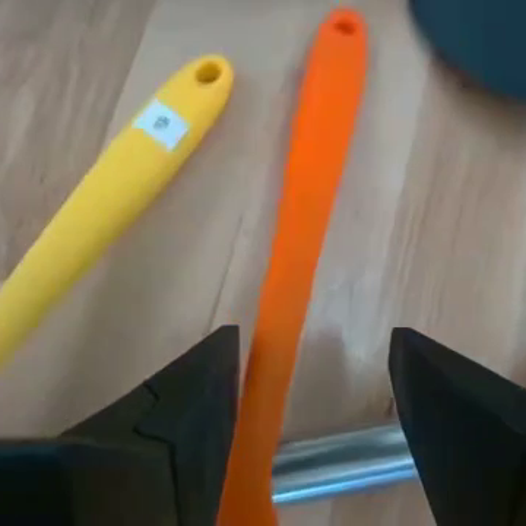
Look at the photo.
Determine if the end effector, advanced 2 inches along its pointing direction, would still be short of the orange spatula at <294, 249>. Return a boolean. Answer: false
what depth is the yellow spoon at <82, 227> at
No need to be exact. Tell me briefly. Answer: The depth of the yellow spoon at <82, 227> is 4 inches.
teleop check: sideways distance from claw to the yellow spoon at <82, 227>? No need to be exact. Use a full sentence. Answer: Laterally, the yellow spoon at <82, 227> lies away from the gripper tips by 2 inches to the left.
How far do you have to raise or lower the gripper, in its own frame, to point straight at the yellow spoon at <82, 227>? No need to be exact. Use a full sentence. Answer: In the wrist view, the vertical jog that puts the tool tip in line with the yellow spoon at <82, 227> is 1 inch up.
